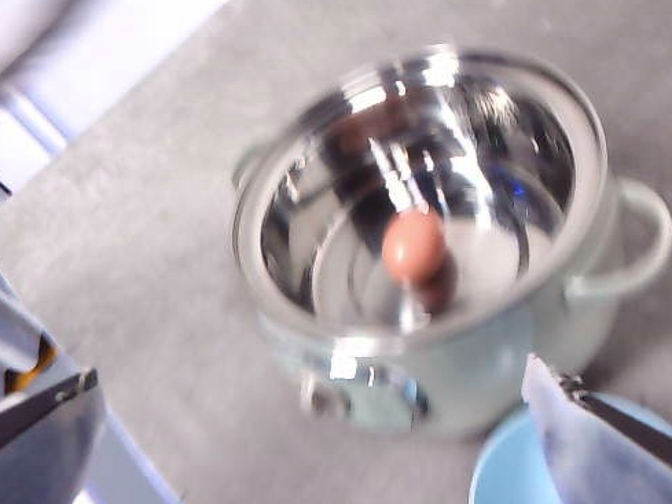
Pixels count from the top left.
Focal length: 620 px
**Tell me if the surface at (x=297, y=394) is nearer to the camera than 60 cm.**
Yes

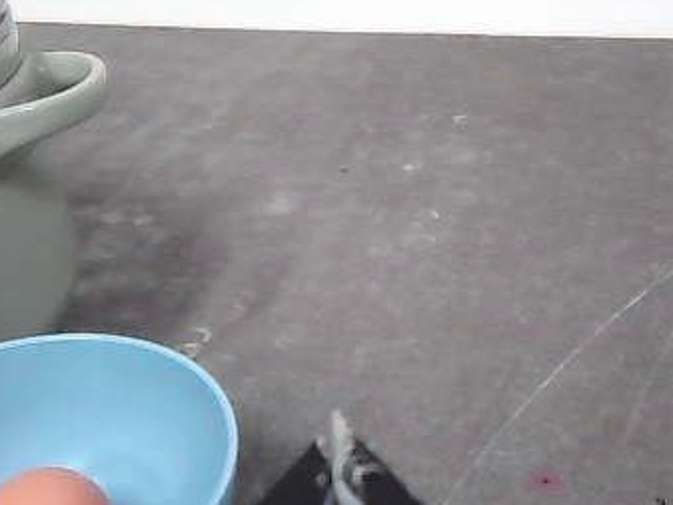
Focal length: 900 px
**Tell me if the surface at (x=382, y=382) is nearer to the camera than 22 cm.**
No

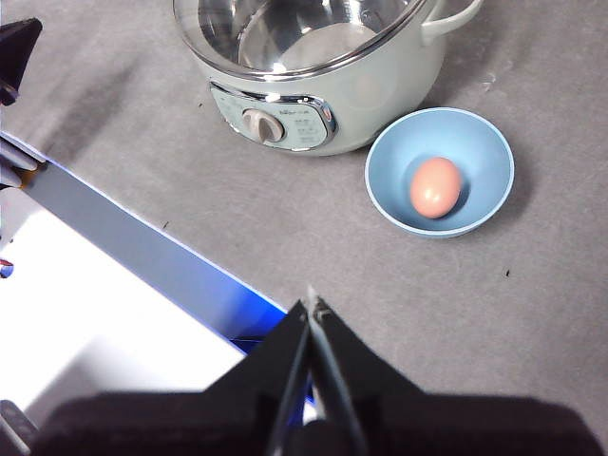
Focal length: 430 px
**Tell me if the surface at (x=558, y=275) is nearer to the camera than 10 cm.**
No

